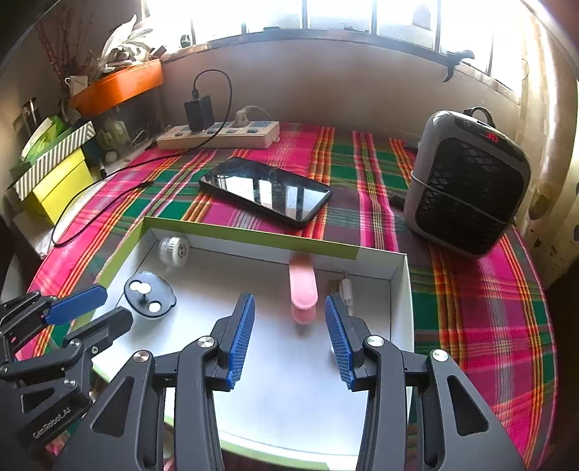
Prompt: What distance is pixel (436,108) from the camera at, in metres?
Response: 0.328 metres.

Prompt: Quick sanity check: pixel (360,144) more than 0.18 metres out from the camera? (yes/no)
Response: Yes.

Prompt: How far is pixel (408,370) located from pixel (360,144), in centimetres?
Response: 38.6 centimetres.

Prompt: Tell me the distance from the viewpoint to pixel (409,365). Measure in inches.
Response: 2.6 inches.

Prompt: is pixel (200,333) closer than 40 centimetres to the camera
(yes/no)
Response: Yes.

